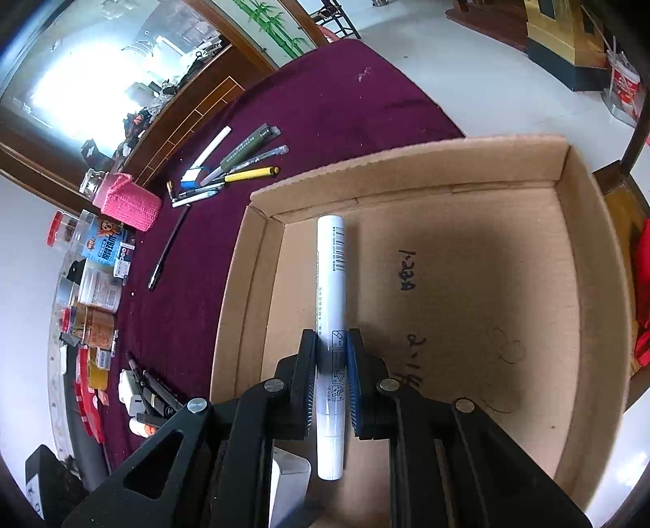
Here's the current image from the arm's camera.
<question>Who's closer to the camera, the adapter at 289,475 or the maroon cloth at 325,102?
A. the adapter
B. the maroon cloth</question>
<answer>A</answer>
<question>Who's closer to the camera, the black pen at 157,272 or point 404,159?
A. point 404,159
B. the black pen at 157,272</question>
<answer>A</answer>
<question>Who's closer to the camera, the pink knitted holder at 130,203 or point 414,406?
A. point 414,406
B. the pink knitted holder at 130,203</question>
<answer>A</answer>
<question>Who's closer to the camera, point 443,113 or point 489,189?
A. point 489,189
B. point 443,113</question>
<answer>A</answer>
